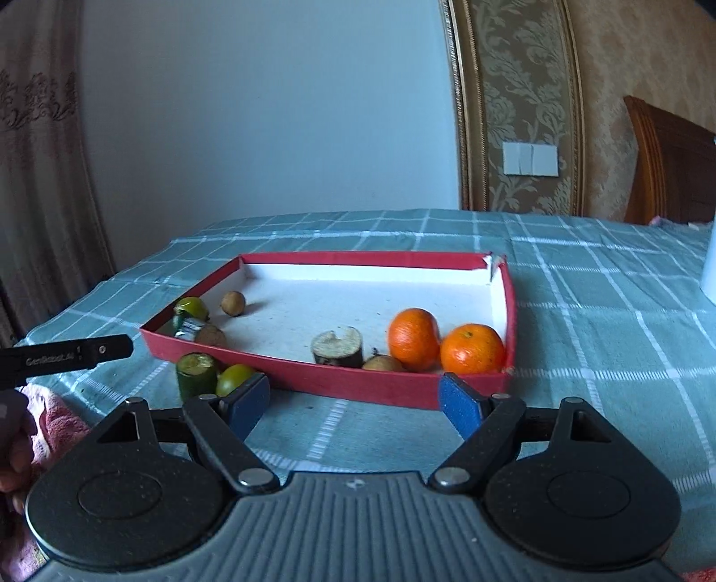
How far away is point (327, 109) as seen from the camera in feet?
2.596

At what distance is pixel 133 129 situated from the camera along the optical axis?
2.678 feet

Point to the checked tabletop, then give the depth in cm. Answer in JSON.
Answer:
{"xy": [582, 314], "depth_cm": 26.7}

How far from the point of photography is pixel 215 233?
685mm

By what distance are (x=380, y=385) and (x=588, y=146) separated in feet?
3.360

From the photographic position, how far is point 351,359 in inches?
8.28

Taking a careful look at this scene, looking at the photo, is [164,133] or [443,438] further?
[164,133]

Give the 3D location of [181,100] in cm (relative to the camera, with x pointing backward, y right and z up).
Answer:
(-79.1, -52.9, 60.5)

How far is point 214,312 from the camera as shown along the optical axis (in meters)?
0.345

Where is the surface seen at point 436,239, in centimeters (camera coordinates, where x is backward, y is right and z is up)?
(-48.5, 12.2, 8.9)

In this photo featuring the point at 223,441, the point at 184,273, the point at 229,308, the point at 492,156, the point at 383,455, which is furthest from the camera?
the point at 492,156

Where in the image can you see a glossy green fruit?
(235,378)

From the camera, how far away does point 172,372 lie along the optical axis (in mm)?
260

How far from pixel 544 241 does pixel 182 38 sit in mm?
1124

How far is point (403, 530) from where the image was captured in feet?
0.141

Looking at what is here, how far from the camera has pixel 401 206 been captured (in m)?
0.890

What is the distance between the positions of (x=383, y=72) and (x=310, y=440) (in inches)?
34.34

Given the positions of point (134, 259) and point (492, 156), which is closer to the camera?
point (492, 156)

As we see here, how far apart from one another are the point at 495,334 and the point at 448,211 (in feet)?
1.552
